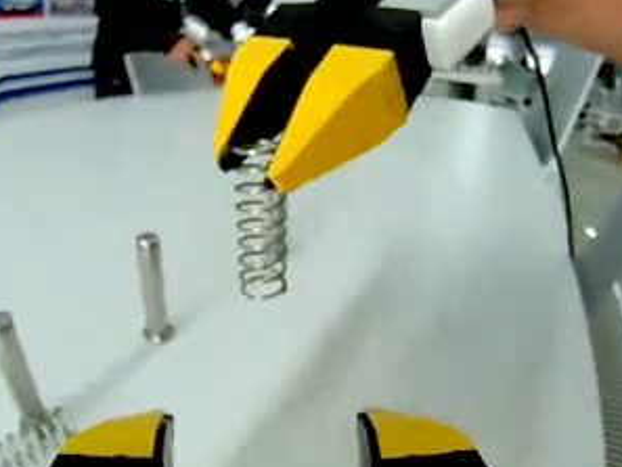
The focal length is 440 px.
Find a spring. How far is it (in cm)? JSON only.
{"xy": [262, 214], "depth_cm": 13.2}
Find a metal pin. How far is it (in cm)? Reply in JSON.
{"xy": [147, 246], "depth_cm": 20.3}
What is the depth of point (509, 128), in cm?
92.4
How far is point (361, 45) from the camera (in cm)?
12.2
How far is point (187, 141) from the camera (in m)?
0.69
